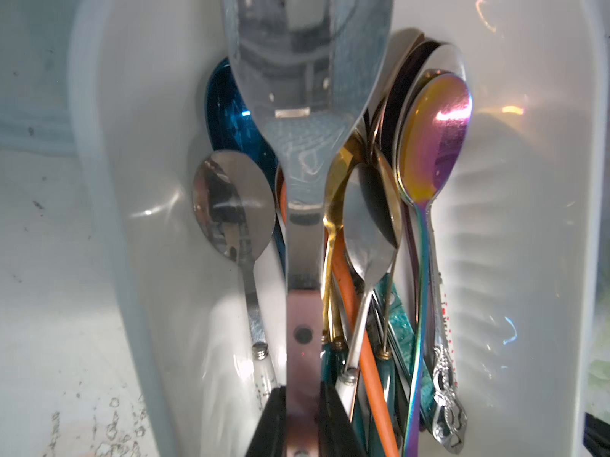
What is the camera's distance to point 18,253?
11.3 centimetres

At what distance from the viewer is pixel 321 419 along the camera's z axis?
7.6cm

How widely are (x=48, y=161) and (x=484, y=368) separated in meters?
0.25

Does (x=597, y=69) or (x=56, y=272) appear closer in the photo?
(x=597, y=69)

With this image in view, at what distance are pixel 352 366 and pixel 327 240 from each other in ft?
0.19

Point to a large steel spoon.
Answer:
(303, 119)

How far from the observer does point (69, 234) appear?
0.12 metres

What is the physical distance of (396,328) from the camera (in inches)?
5.45

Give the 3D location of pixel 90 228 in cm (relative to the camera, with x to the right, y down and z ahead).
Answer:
(-9.9, 0.0, 11.8)

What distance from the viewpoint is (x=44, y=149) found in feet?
0.36

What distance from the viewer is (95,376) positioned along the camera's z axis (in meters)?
0.12

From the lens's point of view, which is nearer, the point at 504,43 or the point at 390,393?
the point at 504,43

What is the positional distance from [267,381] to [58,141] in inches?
5.70

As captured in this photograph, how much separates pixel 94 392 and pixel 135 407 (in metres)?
0.02

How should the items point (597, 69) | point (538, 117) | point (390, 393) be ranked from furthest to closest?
1. point (390, 393)
2. point (538, 117)
3. point (597, 69)

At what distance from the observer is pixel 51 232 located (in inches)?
4.51

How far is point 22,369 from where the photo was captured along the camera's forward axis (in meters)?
0.12

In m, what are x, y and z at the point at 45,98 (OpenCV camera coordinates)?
(-0.109, -0.051, 0.109)
